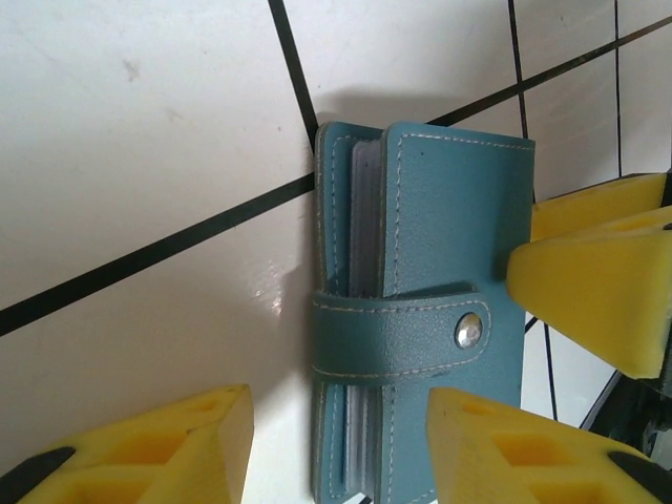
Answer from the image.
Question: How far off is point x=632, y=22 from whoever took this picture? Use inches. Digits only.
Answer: 8.6

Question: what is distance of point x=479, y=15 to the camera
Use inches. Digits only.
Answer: 5.4

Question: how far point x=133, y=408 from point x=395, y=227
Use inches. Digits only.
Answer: 2.7

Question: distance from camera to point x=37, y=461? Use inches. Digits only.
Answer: 2.4

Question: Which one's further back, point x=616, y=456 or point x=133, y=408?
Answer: point x=133, y=408

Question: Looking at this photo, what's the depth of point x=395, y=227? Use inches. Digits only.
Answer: 3.8

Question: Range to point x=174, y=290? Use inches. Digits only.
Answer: 3.3

